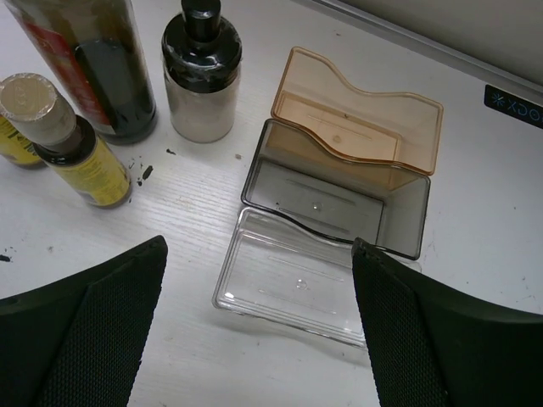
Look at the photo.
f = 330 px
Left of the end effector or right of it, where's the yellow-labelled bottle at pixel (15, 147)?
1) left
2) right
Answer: 1)
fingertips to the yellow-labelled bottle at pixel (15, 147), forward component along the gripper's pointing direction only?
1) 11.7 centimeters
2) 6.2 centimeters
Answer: 1)
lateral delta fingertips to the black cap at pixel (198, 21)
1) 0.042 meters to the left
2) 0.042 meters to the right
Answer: 1)
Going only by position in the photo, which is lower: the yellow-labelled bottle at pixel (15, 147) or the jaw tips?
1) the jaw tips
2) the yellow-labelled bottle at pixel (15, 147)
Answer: 1)
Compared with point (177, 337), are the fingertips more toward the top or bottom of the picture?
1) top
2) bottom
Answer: 1)
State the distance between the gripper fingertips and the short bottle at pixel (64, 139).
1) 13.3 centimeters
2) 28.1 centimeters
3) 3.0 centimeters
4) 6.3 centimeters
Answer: 1)
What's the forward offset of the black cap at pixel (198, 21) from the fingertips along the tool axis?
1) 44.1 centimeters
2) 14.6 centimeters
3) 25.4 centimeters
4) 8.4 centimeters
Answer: 2)
